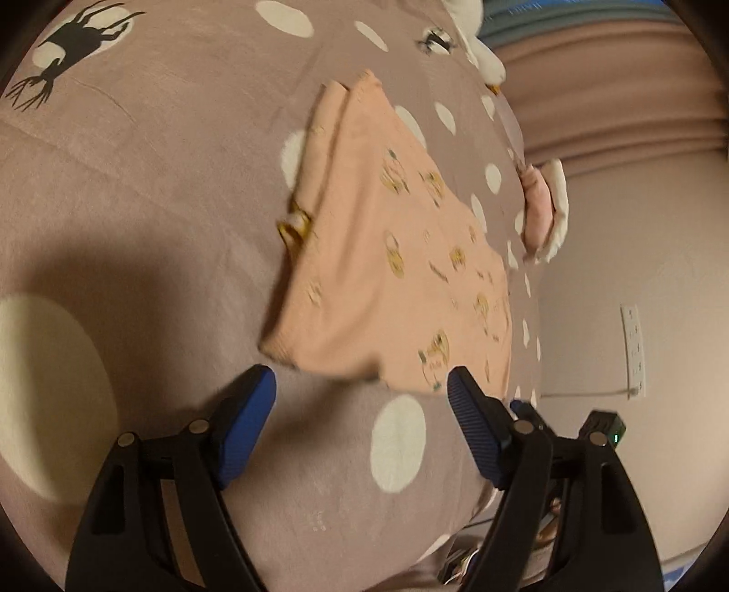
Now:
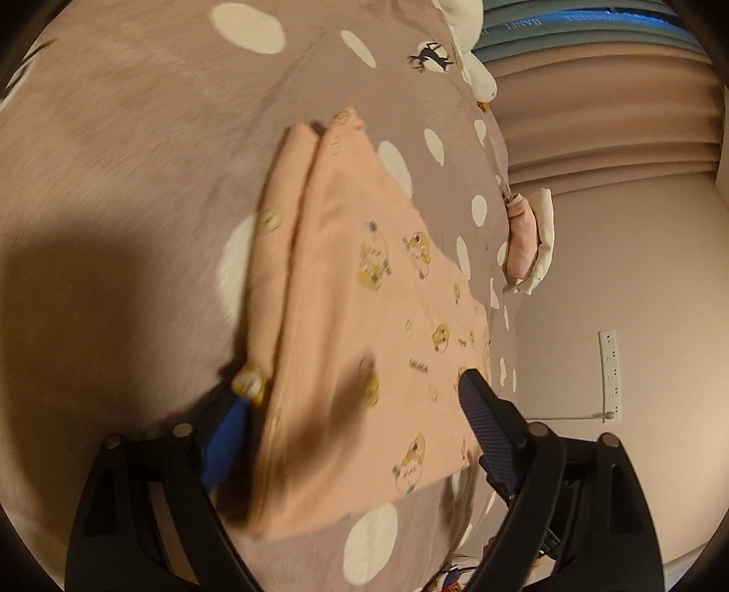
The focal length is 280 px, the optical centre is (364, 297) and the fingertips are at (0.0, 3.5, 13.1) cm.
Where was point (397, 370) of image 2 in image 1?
[418, 262]
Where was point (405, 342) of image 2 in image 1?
[424, 245]
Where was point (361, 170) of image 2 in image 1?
[381, 116]
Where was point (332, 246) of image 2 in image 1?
[361, 151]
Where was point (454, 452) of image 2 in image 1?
[478, 369]
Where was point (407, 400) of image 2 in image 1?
[429, 292]
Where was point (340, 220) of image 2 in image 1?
[365, 138]
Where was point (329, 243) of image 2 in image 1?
[358, 149]
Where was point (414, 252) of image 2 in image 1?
[429, 186]
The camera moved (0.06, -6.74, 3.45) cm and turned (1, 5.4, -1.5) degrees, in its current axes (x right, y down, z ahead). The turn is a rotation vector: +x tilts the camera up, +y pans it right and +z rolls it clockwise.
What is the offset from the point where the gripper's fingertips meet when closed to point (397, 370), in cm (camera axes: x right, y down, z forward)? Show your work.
In image 1: (418, 262)
Lens distortion: small
Without the rotation = (418, 262) rotated by (-1, -5.4, 1.5) degrees = (392, 268)
Parallax in y = 268 - 370 = -102 px
Pixels from centre = 268 - 297 = -29 px
Depth = (focal length × move down - pixels from centre × move ahead) / parallax = (280 × (-6.74) - (-29) × 3.45) / (-102) = (-1887.2 - (-100.05)) / (-102) = -1787.15 / (-102) = 17.5 cm
Right of the camera = (x - centre x) × depth / focal length = (397 - 364) × 17.5 / 280 = 2.1 cm
Down from the camera = (y - centre y) × depth / focal length = (370 - 297) × 17.5 / 280 = 4.6 cm
Offset = (right, down, depth) - fingertips = (2.1, 4.6, 17.5) - (0.0, 3.5, 13.1) = (2.1, 1.1, 4.4) cm
Between the fingers? no
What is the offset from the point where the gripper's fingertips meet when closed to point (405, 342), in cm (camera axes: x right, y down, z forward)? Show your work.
In image 1: (424, 245)
Lens distortion: small
Without the rotation = (424, 245) rotated by (-1, -5.4, 1.5) degrees = (398, 252)
Parallax in y = 252 - 342 = -90 px
Pixels from centre = 252 - 297 = -45 px
Depth = (focal length × move down - pixels from centre × move ahead) / parallax = (280 × (-6.74) - (-45) × 3.45) / (-90) = (-1887.2 - (-155.25)) / (-90) = -1731.95 / (-90) = 19.2 cm
Right of the camera = (x - centre x) × depth / focal length = (405 - 364) × 19.2 / 280 = 2.8 cm
Down from the camera = (y - centre y) × depth / focal length = (342 - 297) × 19.2 / 280 = 3.1 cm
Offset = (right, down, depth) - fingertips = (2.8, 3.1, 19.2) - (0.0, 3.5, 13.1) = (2.8, -0.4, 6.1) cm
Between the fingers? no
